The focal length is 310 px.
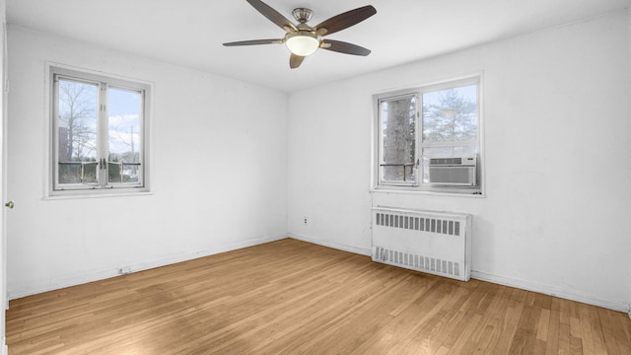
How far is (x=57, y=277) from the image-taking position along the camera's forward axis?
3270 mm

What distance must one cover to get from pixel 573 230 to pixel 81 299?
4875mm

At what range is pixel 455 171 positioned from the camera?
369 cm

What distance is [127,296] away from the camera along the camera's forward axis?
10.1 feet

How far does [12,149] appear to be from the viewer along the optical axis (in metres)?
3.05

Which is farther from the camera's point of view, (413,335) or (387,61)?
(387,61)

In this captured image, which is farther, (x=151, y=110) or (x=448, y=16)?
(x=151, y=110)

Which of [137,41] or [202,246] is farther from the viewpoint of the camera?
[202,246]

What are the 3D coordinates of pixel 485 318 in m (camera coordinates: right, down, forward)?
(1.47, 1.21, 2.64)

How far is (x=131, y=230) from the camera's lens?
3805 millimetres

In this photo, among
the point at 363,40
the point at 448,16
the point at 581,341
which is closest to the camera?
the point at 581,341

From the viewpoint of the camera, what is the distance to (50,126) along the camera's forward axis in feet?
10.8

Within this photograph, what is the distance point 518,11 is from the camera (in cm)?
277

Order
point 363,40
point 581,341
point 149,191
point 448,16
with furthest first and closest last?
point 149,191, point 363,40, point 448,16, point 581,341

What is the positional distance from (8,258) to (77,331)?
1.37m

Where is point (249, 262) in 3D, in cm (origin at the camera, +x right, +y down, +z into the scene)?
(-89, 116, 418)

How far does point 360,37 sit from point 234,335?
3.09 meters

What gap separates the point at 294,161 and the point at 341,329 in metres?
3.57

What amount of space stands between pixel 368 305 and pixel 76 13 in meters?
3.86

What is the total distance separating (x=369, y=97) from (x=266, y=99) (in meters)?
1.84

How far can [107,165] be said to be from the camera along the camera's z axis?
146 inches

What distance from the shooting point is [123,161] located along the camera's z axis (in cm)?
386

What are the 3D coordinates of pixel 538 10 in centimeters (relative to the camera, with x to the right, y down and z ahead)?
(201, -150, 276)
